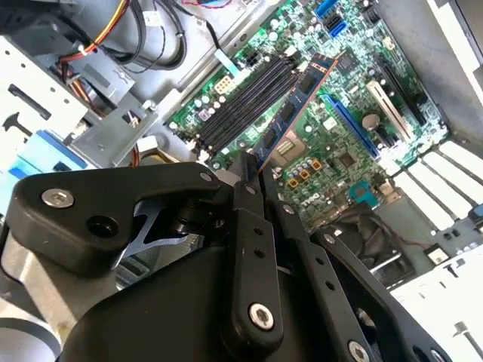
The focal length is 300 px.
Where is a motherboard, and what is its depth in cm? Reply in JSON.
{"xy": [371, 120], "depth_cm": 34.4}
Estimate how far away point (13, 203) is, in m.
0.07
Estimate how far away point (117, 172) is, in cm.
8.9
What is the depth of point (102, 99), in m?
0.34
